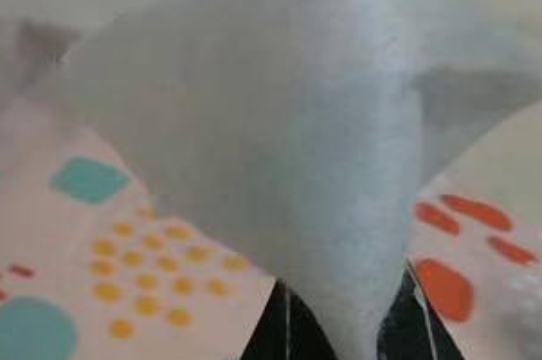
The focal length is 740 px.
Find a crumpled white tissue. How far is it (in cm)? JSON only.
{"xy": [316, 121], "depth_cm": 7.8}
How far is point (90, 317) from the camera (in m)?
0.26
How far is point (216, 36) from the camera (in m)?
0.09
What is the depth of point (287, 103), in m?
0.08
